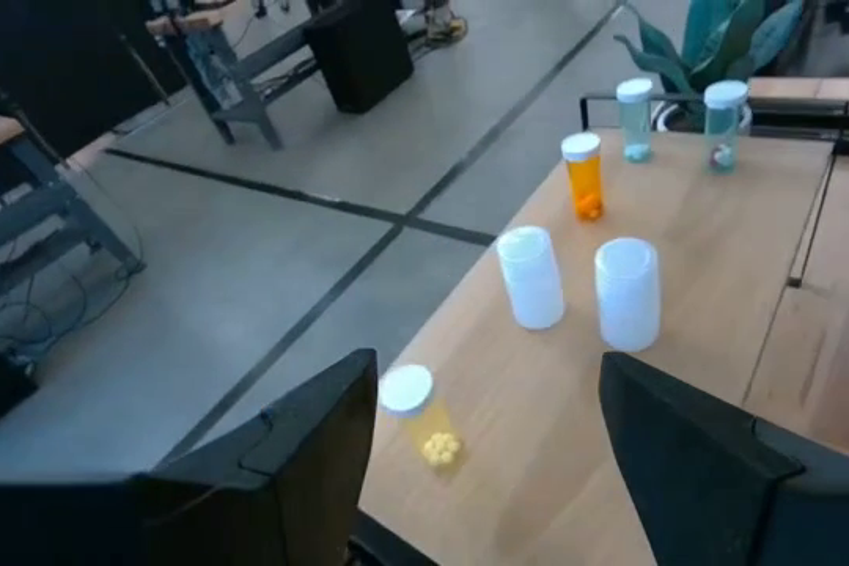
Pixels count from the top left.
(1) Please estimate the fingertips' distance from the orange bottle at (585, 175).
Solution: 0.291 meters
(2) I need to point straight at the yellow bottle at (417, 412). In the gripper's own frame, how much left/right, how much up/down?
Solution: 0.027 meters to the left, then 0.082 meters down
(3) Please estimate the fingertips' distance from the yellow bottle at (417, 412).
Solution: 0.140 meters
